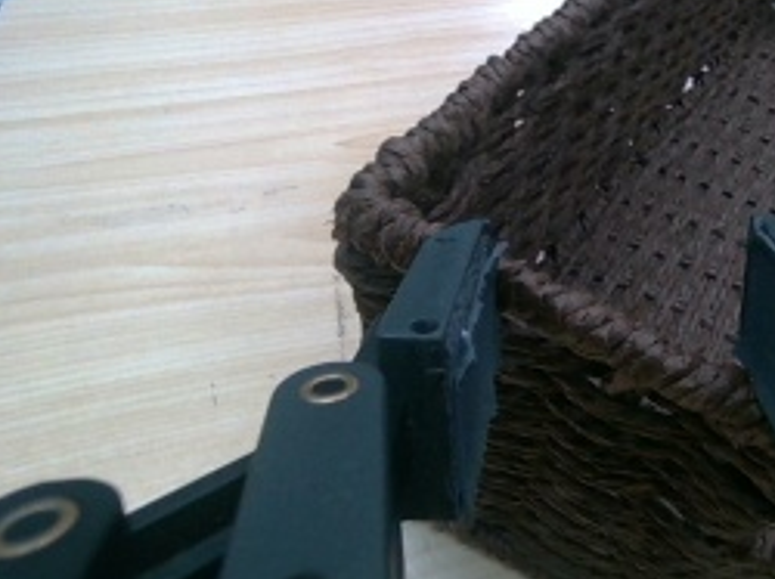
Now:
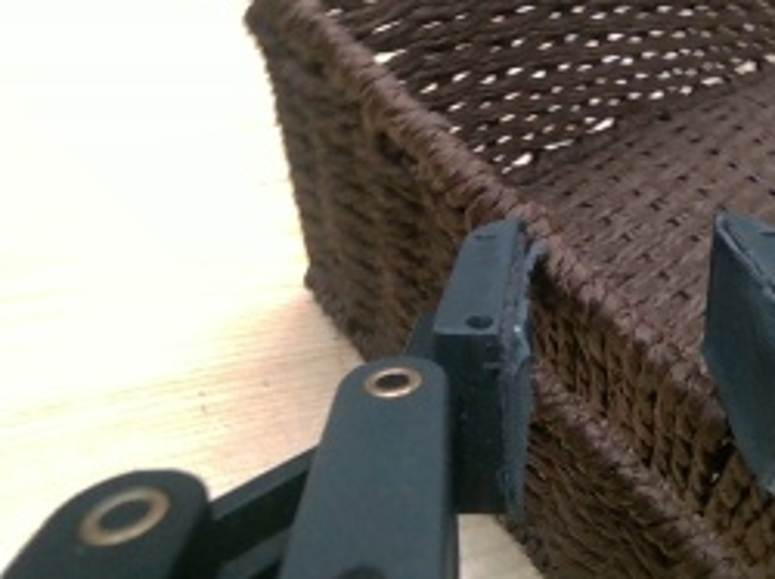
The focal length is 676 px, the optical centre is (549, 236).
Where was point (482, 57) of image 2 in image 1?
moved
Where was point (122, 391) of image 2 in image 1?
[140, 383]
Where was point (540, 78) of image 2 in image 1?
moved
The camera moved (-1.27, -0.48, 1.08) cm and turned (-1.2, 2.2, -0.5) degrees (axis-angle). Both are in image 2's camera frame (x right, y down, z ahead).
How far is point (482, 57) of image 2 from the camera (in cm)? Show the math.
Match in image 1: it moved, so can't triangulate
Estimated depth ≈ 23.8 cm
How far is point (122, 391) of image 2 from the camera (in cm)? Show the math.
Match in image 1: (140, 383)
Lens distortion: small
Corrected for the turn = (140, 383) rotated by (1.2, -2.2, 0.5) degrees = (104, 368)
Disparity in y = 368 − 391 = -23 px
Pixels from centre = 368 − 236 = 132 px
Depth = (focal length × move down − pixels from centre × move ahead) ÷ disparity = (676 × (-0.48) − 132 × 1.08) ÷ (-23) = (-324.48 − 142.56) ÷ (-23) = -467.04 ÷ (-23) = 20.3 cm
